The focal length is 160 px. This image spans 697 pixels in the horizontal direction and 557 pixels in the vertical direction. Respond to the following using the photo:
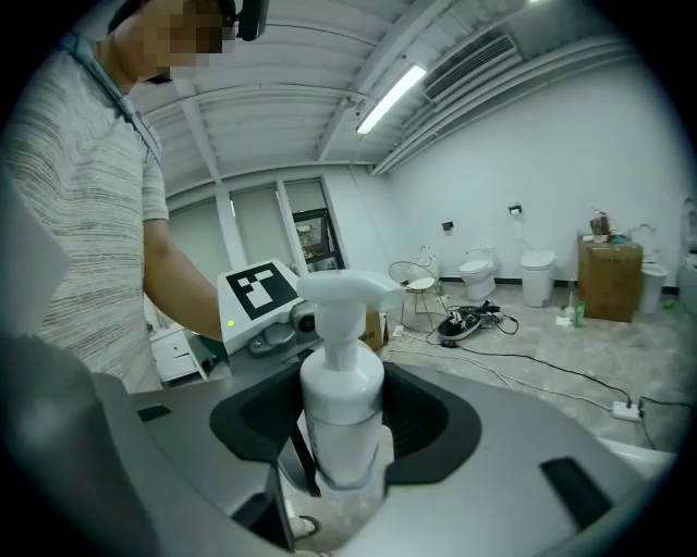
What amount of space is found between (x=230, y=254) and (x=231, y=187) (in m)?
1.048

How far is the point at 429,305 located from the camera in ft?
6.875

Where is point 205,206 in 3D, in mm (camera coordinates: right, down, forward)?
(-2205, -1210, 1987)

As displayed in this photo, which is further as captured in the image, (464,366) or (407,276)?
(407,276)

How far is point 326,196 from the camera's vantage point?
110.19 inches

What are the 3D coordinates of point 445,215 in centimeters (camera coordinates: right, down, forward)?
(169.0, -111.9, 238.7)

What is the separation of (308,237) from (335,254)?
59.0 cm

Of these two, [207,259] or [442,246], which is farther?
[442,246]

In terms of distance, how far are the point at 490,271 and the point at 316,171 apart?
3130 millimetres

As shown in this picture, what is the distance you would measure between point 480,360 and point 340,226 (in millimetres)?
2670

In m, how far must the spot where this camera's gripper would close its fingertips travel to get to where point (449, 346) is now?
1.506

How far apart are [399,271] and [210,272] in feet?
11.195

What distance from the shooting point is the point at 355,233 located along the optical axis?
9.609ft

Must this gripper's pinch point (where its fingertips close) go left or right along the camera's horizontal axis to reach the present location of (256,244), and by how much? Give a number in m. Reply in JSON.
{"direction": "left", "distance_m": 1.390}

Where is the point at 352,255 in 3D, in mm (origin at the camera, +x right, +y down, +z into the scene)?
(130, -495, 2920)

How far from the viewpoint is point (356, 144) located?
232.1cm

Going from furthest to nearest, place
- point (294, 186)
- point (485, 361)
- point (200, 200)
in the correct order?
point (294, 186)
point (200, 200)
point (485, 361)

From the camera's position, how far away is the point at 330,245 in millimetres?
3041

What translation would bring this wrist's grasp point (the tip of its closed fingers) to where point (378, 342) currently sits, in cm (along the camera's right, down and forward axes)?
(32.4, 51.3, 138.2)

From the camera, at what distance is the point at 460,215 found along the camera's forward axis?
2.177 metres

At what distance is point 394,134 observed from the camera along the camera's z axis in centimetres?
217.5

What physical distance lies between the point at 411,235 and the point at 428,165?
1371mm

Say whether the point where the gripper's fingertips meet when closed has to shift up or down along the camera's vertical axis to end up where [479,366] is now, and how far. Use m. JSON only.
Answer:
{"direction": "down", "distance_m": 0.545}

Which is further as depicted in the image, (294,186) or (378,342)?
(294,186)

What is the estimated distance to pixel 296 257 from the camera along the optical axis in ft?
8.417

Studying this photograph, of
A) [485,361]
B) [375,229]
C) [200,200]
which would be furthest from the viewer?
[375,229]

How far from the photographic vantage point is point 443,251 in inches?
104.70
